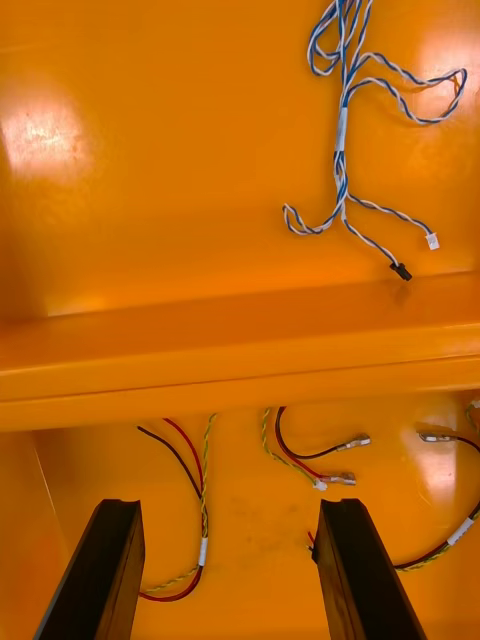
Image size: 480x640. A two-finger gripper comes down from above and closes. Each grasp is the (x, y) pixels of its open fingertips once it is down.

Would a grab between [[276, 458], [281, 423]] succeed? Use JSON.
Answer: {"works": false, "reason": "misses"}

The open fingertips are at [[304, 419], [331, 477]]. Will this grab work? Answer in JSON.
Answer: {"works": true}

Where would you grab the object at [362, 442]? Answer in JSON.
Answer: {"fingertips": [[326, 429], [334, 463]]}

